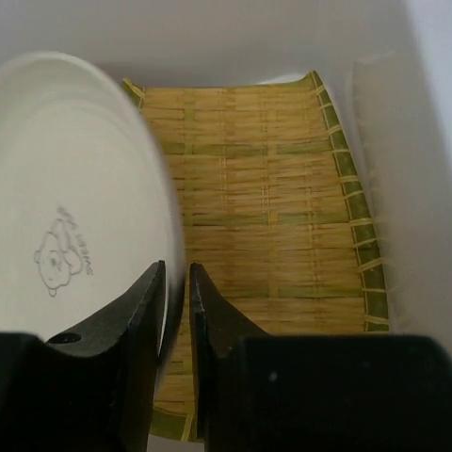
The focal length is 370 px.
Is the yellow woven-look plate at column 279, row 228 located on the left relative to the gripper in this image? no
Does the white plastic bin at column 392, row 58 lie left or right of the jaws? right
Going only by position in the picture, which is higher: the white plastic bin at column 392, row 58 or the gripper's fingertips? the white plastic bin at column 392, row 58
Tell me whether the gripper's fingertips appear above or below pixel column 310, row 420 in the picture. above
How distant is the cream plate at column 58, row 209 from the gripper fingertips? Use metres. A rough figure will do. 0.08 metres
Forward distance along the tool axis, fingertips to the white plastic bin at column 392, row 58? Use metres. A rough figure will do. 0.04 metres
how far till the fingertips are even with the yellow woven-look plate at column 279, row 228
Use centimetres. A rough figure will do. 7 centimetres
